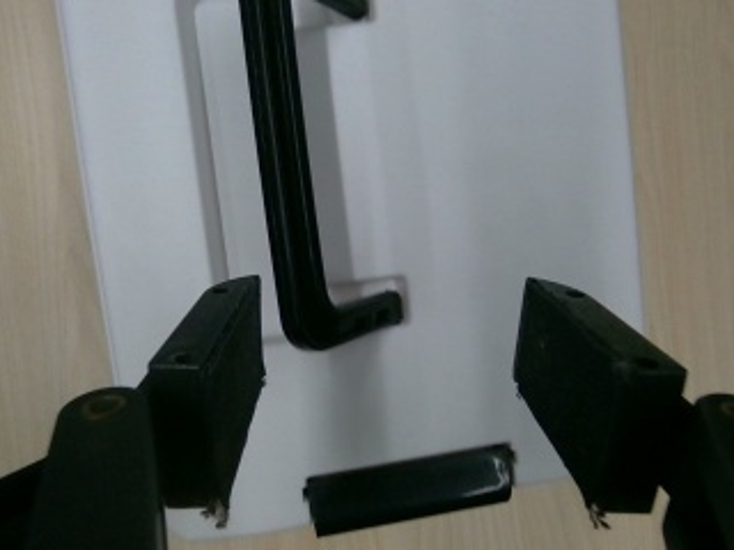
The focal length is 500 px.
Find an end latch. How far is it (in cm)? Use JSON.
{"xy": [409, 486], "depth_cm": 16.2}
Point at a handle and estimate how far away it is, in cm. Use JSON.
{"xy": [285, 173], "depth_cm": 13.3}
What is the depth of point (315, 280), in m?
0.134
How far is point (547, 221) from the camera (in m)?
0.162
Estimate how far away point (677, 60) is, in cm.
31.9
